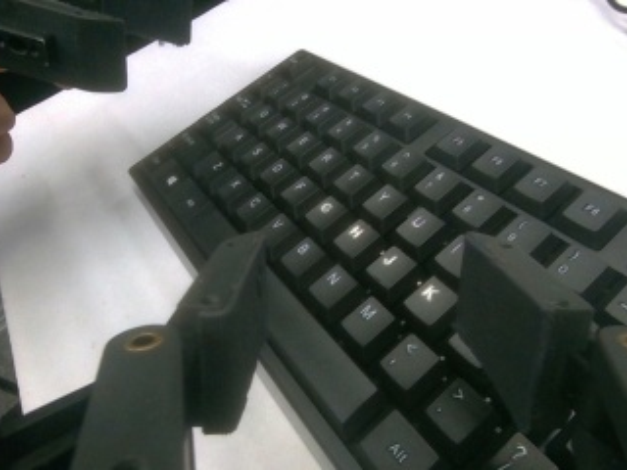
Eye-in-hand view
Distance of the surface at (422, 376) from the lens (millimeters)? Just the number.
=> 122
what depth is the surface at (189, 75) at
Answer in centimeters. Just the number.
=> 32.1
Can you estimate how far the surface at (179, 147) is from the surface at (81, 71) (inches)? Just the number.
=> 3.9
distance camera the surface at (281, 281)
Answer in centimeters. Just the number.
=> 15.9
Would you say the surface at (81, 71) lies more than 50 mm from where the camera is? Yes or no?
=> yes
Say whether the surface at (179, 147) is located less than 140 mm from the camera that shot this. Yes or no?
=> no
